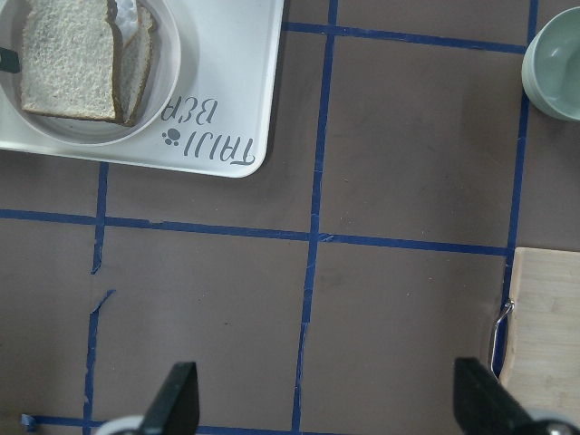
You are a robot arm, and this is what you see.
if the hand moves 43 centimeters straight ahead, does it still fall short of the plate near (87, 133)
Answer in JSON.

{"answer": false}

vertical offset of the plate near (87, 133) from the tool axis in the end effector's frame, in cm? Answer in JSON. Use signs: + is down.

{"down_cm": -11.7}

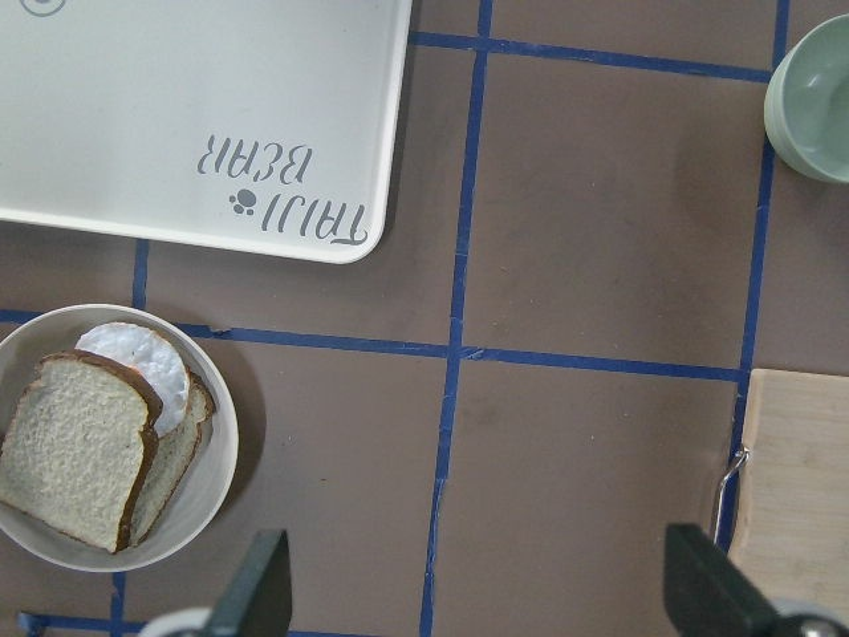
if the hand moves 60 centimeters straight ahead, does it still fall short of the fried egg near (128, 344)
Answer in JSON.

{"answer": false}

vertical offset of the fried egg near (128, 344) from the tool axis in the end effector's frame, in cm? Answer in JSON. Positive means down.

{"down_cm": -0.7}

